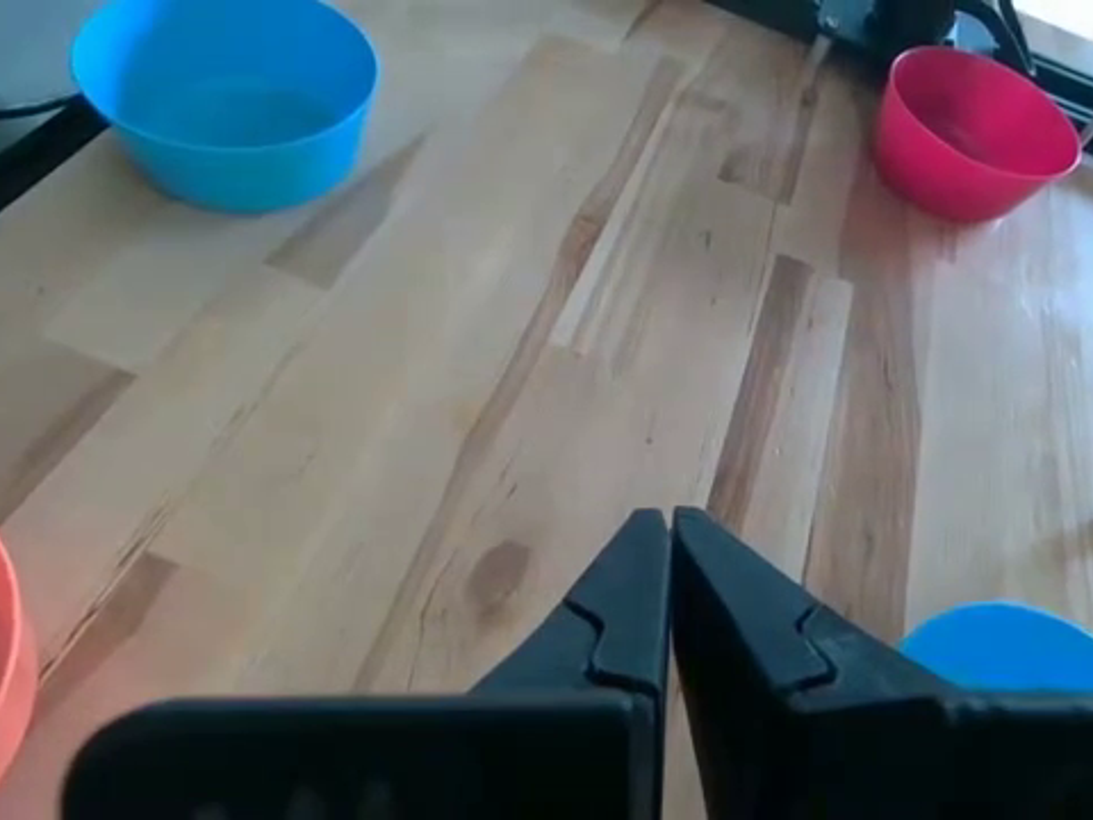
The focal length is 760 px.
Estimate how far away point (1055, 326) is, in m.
0.414
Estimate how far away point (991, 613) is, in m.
0.257
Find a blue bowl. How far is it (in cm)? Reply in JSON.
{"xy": [228, 83], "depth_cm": 37.1}
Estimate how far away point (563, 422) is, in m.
0.314
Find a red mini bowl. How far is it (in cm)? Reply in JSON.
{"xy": [978, 169], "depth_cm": 40.4}
